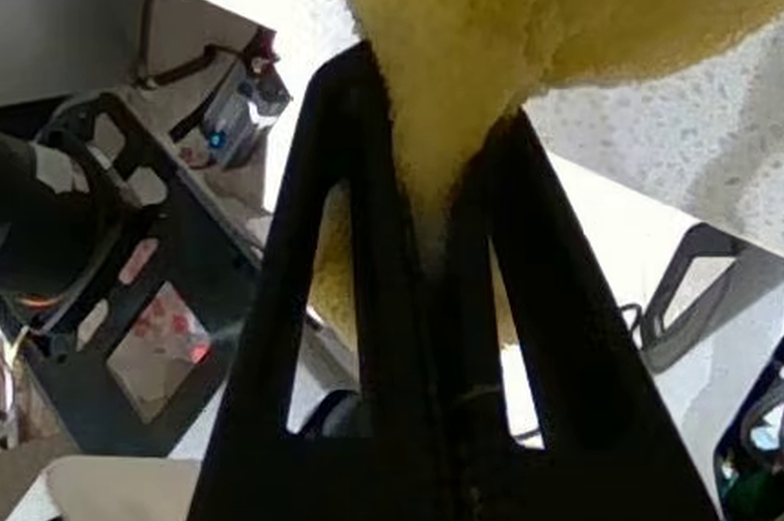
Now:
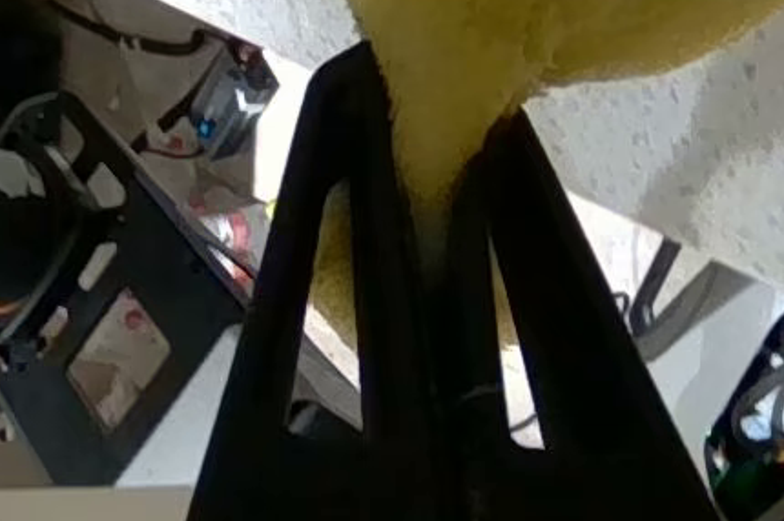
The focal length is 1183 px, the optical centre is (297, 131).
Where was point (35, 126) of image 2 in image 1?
[78, 125]
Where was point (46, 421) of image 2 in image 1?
[86, 411]
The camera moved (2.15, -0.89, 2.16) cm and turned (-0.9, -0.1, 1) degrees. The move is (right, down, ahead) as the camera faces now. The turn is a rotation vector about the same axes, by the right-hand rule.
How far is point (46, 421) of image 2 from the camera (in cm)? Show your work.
Same point in image 1: (86, 411)
Lens distortion: small
With the camera's turn undone = (86, 411) rotated by (0.9, 0.1, -1) degrees = (94, 395)
Shift in x = 94 − 46 = 48 px
Pixels from centre = 94 − 297 = -203 px
Depth = (focal length × move right − pixels from centre × move ahead) / shift = (1183 × 2.15 − (-203) × 2.16) / 48 = (2543.45 − (-438.48)) / 48 = 2981.93 / 48 = 62.1 cm
